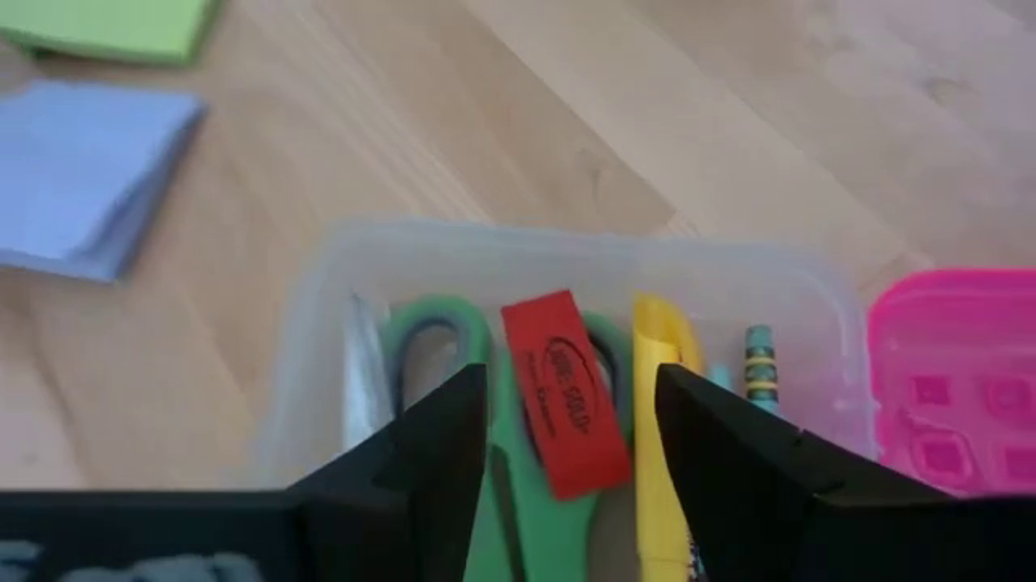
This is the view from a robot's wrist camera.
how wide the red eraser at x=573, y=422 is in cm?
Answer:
Around 2.0 cm across.
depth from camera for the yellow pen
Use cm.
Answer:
Its depth is about 12.9 cm.
